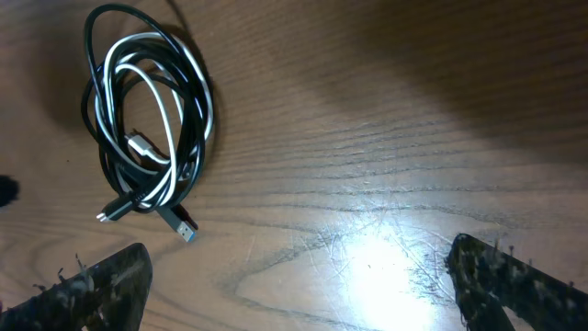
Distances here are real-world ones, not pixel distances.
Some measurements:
Kindly provide the distance between pixel x=299, y=172 and pixel x=264, y=269. Tell me briefly. Answer: ~7.7 cm
Kindly provide the distance between pixel x=176, y=262 and pixel x=422, y=277. Tell me briefly. Answer: ~18.7 cm
Kindly provide the distance between pixel x=78, y=196 and pixel x=43, y=205. Tell me briefly. Answer: ~6.9 cm
